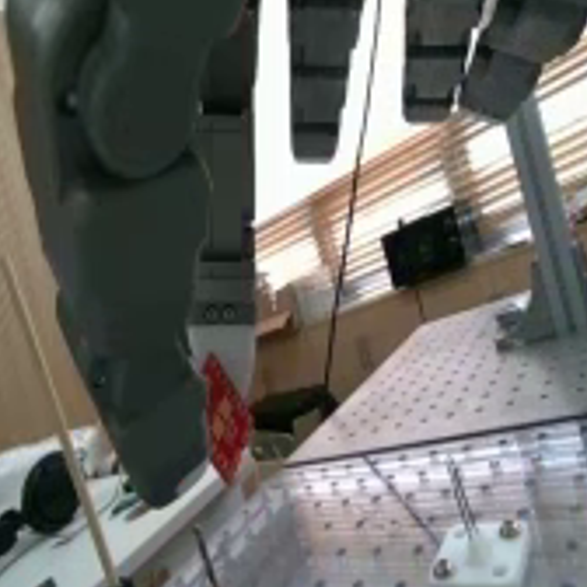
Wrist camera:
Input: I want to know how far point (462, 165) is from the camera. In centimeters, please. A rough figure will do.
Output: Point (462, 165) sits about 255 centimeters away.
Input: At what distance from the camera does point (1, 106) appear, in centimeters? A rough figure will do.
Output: Maybe 262 centimeters.
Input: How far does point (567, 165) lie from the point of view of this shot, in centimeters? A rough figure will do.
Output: Point (567, 165) sits about 225 centimeters away.
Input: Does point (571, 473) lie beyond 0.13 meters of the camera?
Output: Yes.
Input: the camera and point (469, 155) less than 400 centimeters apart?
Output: Yes.
